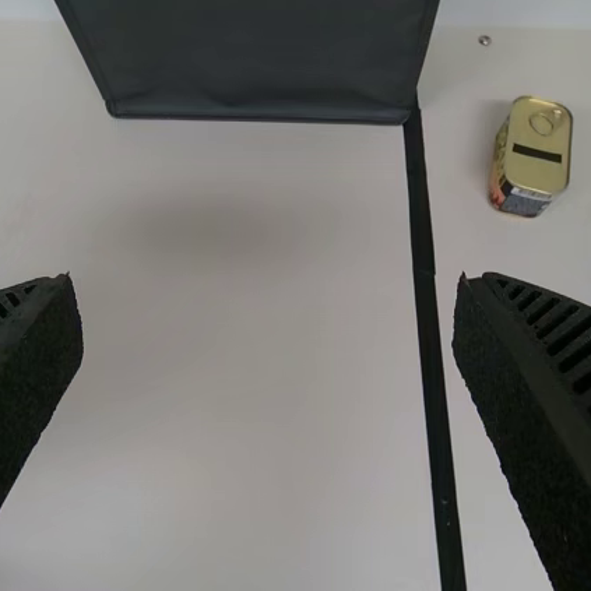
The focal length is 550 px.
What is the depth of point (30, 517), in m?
0.388
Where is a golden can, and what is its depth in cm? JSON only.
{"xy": [531, 161], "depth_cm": 46.7}
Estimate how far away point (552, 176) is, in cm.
46.0
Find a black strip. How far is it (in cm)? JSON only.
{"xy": [419, 199], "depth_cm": 50.4}
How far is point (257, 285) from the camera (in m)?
0.466
